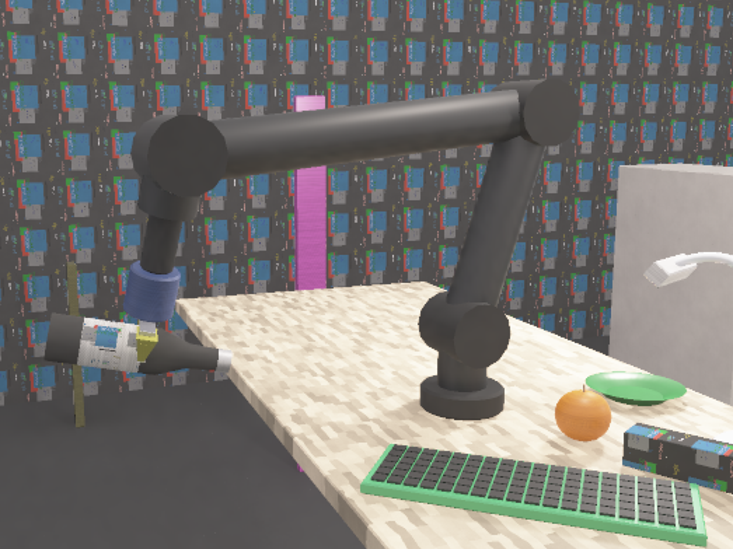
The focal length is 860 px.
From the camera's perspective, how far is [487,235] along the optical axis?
1.24m

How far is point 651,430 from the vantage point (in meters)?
1.10

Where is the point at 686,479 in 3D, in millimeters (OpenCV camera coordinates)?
(371, 240, 1056)

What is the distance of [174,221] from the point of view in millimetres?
1003

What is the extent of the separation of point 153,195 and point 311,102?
6.339 feet

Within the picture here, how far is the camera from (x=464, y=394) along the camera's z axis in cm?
125.0

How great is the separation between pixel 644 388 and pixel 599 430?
275 millimetres

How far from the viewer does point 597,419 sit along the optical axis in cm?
114.6

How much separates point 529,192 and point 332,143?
1.090 feet

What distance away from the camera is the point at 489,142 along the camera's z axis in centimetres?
121.8

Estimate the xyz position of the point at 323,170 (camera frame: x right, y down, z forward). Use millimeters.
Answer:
(-147, -353, 2902)

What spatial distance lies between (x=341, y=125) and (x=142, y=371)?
1.300 feet

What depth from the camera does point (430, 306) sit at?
1.29 m

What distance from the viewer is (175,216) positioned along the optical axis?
0.98 meters
